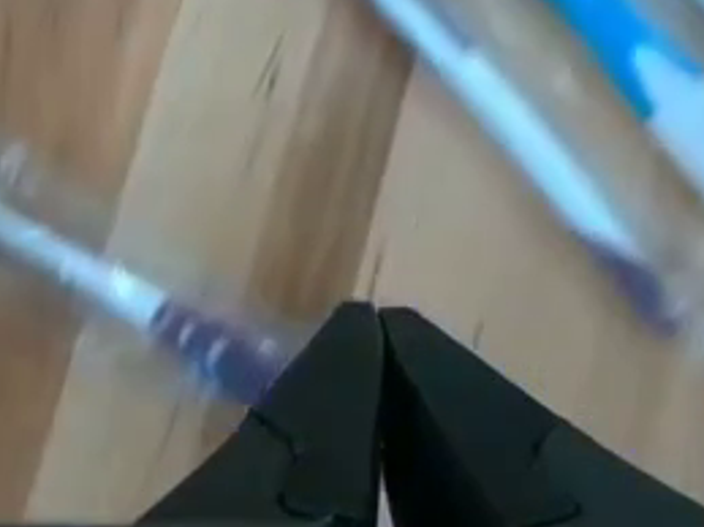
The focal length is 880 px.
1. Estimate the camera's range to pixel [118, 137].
14.9 cm.
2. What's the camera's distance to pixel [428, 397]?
8.1 cm.
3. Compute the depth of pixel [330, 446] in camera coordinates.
7.1 cm.
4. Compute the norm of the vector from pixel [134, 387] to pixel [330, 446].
8.2 cm.
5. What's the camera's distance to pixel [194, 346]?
14.7 cm.
